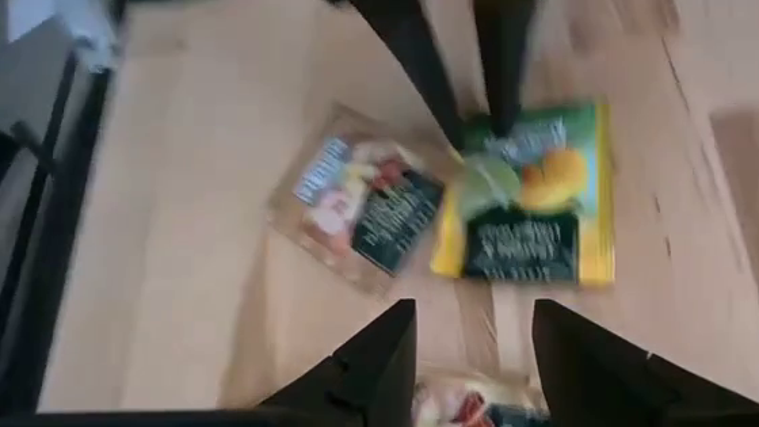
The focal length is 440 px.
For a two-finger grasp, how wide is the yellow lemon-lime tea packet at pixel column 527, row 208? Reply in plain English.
66mm
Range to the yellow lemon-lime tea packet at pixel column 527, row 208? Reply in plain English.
Maybe 173mm.
